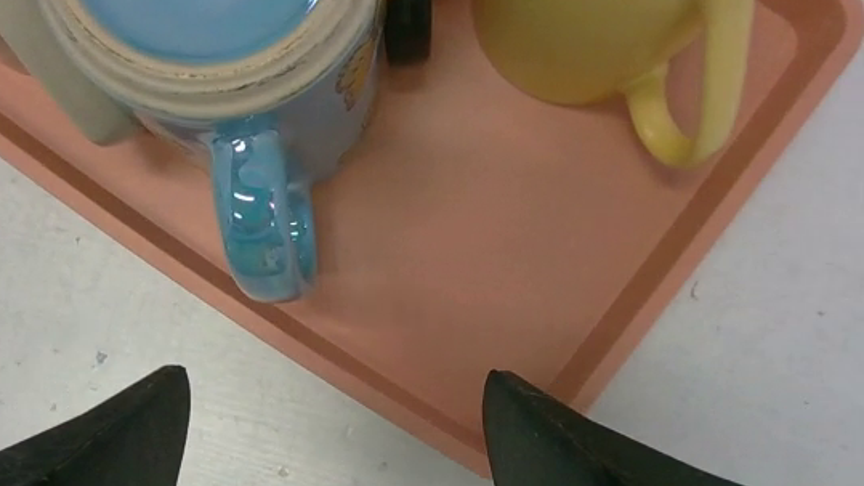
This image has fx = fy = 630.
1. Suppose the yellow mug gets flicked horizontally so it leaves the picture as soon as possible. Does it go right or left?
right
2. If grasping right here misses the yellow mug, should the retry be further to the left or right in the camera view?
right
